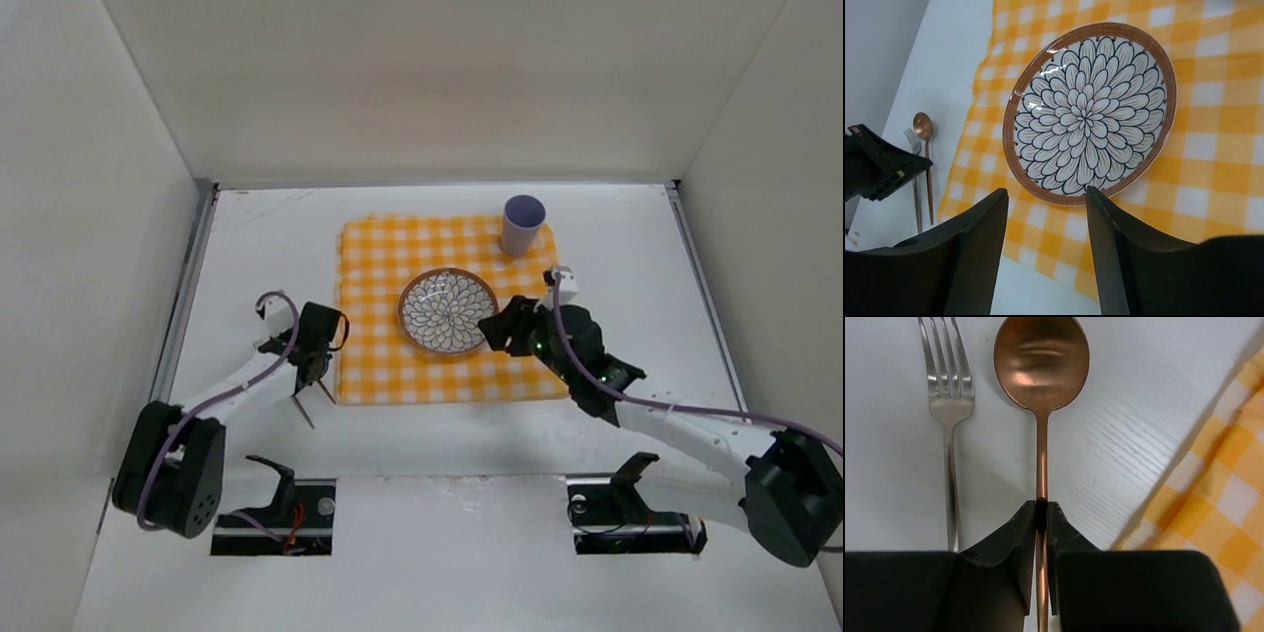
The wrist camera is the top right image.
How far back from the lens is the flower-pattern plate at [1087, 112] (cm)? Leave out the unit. 30.0
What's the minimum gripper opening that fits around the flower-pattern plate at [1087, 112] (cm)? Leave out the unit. 20.0
